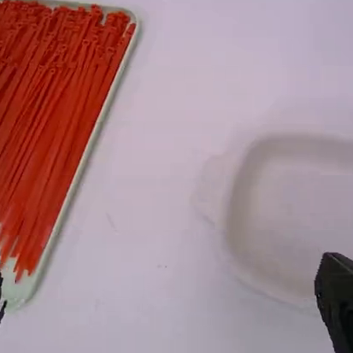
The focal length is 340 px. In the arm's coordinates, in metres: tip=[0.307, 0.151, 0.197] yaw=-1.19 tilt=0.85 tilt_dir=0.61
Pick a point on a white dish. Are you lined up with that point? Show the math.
White dish: at (327, 209)
Going straight down, the gripper lands at: (223, 277)
Error right in the picture ≈ 0.097 m
Error up in the picture ≈ 0.057 m
Picture right, in the arm's axes = (cos(yaw), sin(yaw)) = (cos(-1.19), sin(-1.19)) = (0.372, -0.928)
Picture up, in the arm's axes = (-sin(yaw), cos(yaw)) = (0.928, 0.372)
Move = error right × picture right + error up × picture up = 0.097 × (0.372, -0.928) + 0.057 × (0.928, 0.372) = (0.089, -0.069) m
Target = tip + move = (0.307, 0.151) + (0.089, -0.069) = (0.396, 0.082) m
Length of the move = √(0.089² + (-0.069)²) = 0.113 m
Lined up (within 0.02 m)? 0.113 ≥ 0.02, so no
